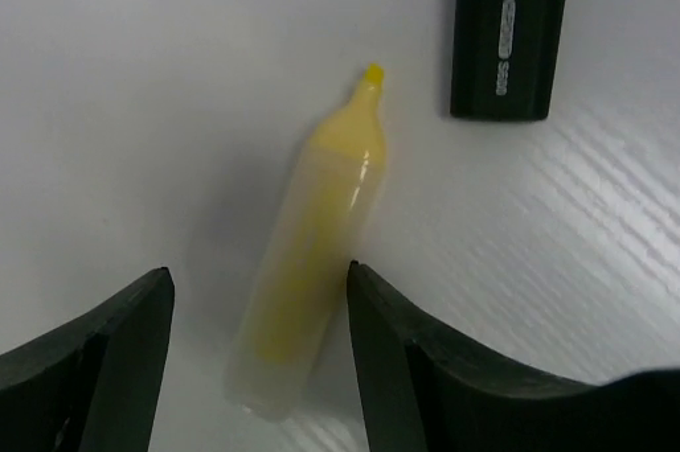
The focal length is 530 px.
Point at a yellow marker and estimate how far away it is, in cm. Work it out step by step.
Location: (338, 173)
Edges: (258, 413), (375, 64)
Size in the image = √((375 - 258)² + (413 - 64)²) = 368 px
Physical size ≈ 10.7 cm
Distance = focal length × physical size / size in the image = 530 × 10.7 / 368 = 15.4 cm
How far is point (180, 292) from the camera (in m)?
0.163
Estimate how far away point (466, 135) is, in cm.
14.1
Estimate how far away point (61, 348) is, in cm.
8.8
